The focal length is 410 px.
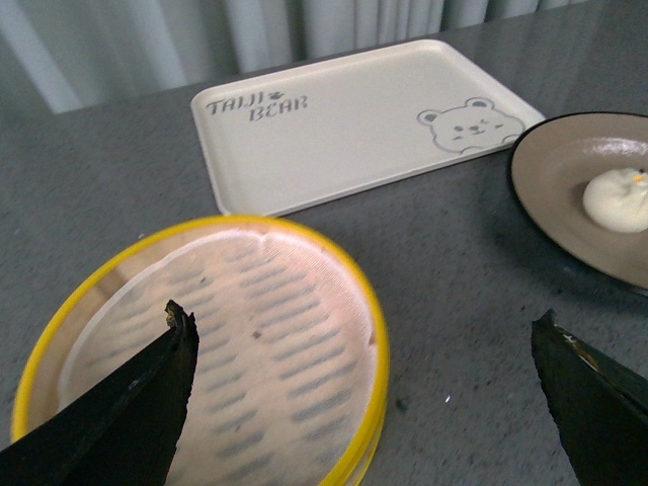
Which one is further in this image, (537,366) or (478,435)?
(478,435)

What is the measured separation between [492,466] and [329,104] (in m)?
0.453

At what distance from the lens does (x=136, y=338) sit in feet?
0.936

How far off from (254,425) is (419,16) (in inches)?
25.31

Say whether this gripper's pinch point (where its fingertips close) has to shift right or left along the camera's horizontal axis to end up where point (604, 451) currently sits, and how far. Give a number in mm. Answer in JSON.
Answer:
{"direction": "right", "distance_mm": 45}

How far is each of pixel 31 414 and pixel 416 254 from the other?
295 mm

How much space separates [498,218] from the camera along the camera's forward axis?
38.9 cm

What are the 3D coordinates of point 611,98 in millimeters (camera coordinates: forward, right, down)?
(504, 362, -189)

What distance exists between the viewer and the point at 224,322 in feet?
0.957

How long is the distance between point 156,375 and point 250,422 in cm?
18.4

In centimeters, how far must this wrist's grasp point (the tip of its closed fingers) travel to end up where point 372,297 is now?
15.6

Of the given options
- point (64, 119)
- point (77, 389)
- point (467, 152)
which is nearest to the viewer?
point (77, 389)

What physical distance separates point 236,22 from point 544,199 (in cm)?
46.7

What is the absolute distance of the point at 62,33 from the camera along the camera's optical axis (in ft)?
1.667

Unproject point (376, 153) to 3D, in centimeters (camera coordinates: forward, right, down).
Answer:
(45.9, 5.9, -10.8)

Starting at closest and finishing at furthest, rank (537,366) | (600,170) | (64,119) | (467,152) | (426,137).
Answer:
(537,366), (600,170), (467,152), (426,137), (64,119)

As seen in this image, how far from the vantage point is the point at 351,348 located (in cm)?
26.9

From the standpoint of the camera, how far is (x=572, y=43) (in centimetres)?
62.0

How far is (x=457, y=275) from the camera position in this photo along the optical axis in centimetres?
34.5

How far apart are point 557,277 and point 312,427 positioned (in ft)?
0.790

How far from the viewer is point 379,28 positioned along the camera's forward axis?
0.626m

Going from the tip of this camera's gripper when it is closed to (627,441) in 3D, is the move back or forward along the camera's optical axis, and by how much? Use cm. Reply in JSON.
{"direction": "back", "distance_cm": 3.0}

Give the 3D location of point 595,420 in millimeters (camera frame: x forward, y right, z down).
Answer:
(78, 53, 34)

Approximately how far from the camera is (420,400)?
0.275 meters

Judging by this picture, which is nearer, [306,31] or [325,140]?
[325,140]

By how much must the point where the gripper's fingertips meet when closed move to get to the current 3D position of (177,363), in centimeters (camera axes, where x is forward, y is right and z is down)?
(-1.5, -4.0, 0.3)

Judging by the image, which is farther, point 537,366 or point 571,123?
point 571,123
